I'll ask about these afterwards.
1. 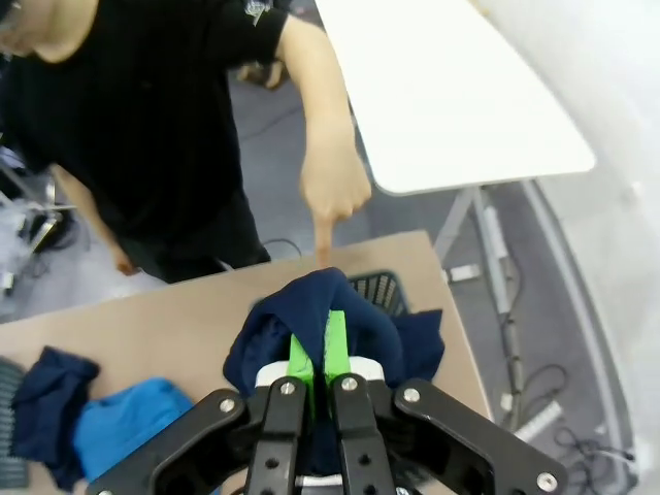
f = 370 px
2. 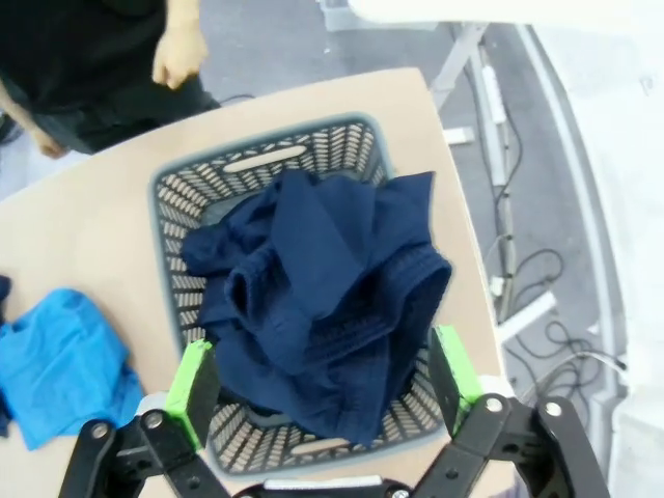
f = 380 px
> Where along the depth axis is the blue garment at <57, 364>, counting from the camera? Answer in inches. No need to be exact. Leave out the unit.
15
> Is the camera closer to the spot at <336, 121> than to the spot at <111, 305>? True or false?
true
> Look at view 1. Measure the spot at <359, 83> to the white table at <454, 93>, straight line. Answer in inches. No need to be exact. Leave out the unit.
10
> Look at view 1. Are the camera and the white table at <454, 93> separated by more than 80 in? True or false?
false
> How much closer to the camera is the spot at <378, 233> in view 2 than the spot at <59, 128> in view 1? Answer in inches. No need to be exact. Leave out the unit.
8
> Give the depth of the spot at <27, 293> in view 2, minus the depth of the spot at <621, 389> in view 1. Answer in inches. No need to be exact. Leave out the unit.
-31
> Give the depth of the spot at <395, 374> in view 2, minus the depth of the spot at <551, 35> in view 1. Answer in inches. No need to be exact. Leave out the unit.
-38
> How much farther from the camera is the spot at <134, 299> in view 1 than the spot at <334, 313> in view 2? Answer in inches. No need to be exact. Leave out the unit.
16
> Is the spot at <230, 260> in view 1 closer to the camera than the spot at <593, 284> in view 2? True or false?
true
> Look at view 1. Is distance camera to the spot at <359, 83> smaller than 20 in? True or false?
false
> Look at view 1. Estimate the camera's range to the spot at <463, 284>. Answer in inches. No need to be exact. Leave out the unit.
62
